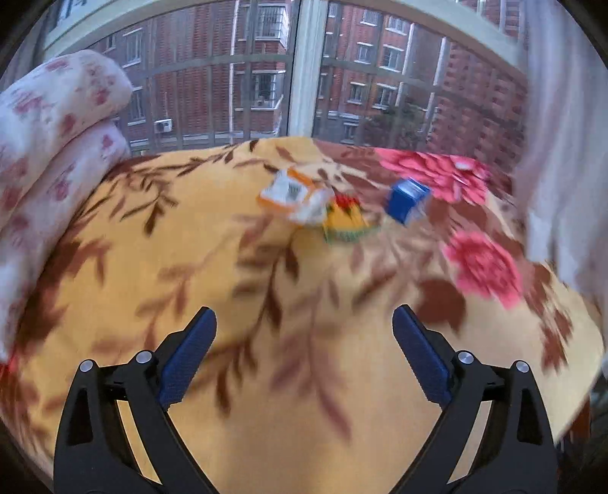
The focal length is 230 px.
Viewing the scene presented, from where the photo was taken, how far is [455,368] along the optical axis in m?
0.06

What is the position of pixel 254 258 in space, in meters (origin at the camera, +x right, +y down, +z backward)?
(-0.060, 0.013, -0.270)

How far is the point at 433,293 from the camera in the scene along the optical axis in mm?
269

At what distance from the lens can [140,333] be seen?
0.601 ft

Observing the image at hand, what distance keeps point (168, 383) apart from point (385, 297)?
0.24 metres

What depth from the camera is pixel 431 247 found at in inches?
12.93

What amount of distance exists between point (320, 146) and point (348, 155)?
72 millimetres

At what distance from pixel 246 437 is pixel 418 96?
31.47 inches

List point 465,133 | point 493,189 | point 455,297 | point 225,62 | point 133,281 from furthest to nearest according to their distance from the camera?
1. point 465,133
2. point 493,189
3. point 225,62
4. point 455,297
5. point 133,281

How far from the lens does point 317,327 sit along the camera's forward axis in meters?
0.23

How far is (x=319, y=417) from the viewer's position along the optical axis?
0.15m

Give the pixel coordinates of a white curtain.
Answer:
(566,152)

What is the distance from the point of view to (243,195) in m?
0.36

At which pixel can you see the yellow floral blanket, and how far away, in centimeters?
[266,342], 20.6 centimeters

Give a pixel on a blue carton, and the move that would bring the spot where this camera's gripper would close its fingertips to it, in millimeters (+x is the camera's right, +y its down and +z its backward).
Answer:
[407,200], offset (159, -108, -207)

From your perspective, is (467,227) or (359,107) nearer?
(467,227)

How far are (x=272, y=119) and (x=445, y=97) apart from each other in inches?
21.07

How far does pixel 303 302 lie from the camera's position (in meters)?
0.24

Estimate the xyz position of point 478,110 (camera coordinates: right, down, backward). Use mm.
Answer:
(582, -460, -521)

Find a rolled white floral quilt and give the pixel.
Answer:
(46, 158)

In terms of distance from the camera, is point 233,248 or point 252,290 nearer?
point 252,290

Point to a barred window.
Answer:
(304, 76)
